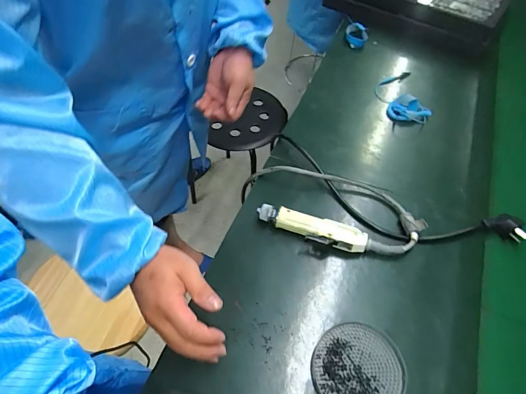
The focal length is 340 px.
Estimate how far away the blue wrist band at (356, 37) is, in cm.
84.4
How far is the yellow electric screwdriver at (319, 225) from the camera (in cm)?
54.3
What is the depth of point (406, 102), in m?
0.715
